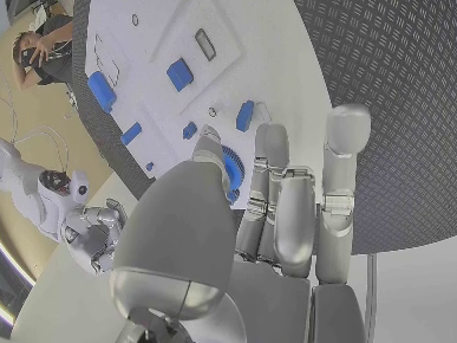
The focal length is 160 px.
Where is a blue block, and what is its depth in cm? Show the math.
Pixel: (178, 72)
Endpoints: (173, 64), (186, 84)
Apparent size = √((186 − 173)² + (84 − 64)²) = 24 px
Real size ≈ 2.1 cm
Depth = focal length × real size ÷ apparent size = 160 × 2.1 ÷ 24 = 14.0 cm
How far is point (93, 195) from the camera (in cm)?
95.8
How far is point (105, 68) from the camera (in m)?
0.200
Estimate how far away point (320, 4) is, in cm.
8.1
